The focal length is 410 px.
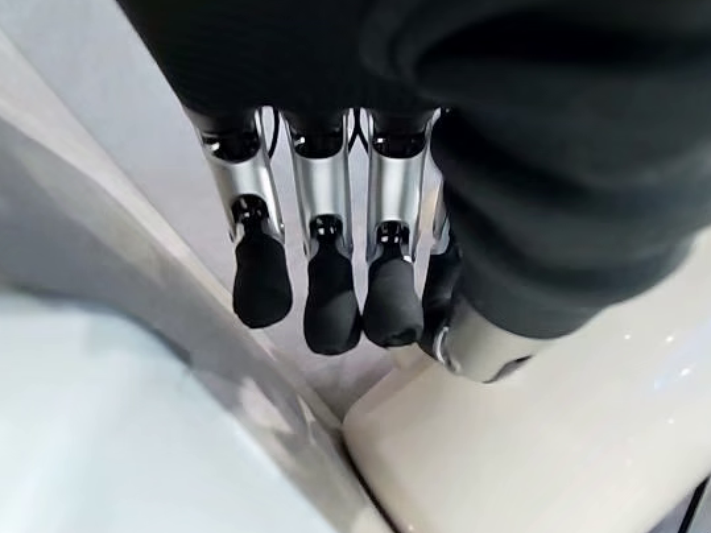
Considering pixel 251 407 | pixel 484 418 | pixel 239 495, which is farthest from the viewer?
pixel 484 418

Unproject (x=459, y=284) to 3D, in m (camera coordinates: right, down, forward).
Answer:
(0.026, 0.004, 0.101)

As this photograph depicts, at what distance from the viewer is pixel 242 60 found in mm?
71

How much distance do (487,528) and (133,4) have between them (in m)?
0.167

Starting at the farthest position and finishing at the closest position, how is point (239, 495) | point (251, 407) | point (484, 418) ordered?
point (484, 418), point (251, 407), point (239, 495)

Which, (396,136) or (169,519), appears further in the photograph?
(396,136)

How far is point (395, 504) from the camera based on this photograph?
0.147 meters

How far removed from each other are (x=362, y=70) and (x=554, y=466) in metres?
0.141

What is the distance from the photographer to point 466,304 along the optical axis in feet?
0.325

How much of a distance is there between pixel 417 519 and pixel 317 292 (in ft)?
0.299

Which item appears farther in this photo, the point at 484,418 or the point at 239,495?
the point at 484,418

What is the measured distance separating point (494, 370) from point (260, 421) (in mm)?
64

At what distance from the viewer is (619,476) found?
0.440ft

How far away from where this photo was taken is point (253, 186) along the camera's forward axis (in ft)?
0.422

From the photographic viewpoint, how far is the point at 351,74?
69 mm

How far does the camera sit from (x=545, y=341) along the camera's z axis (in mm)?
92

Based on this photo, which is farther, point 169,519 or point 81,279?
point 81,279

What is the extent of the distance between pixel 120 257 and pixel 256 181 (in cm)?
4.4

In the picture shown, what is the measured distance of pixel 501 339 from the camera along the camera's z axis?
0.096m

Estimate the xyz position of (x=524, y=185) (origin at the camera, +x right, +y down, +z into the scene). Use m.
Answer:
(0.025, -0.012, 0.061)

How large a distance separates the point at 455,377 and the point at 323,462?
0.202ft

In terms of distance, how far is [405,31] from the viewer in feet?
0.179

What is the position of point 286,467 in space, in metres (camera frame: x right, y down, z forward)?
(-0.017, 0.050, 0.099)
